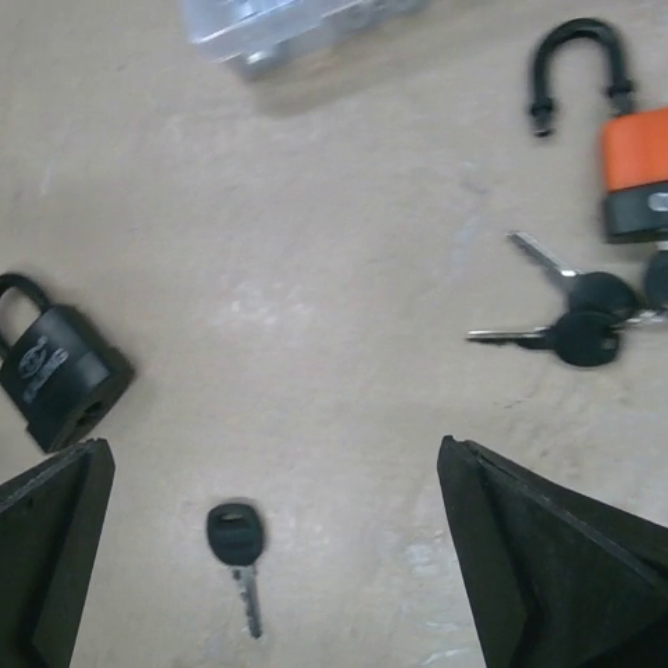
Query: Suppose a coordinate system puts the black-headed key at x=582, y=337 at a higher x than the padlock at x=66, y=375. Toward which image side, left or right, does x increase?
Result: right
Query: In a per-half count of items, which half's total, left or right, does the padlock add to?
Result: left
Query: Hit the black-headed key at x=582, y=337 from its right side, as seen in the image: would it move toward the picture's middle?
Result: yes
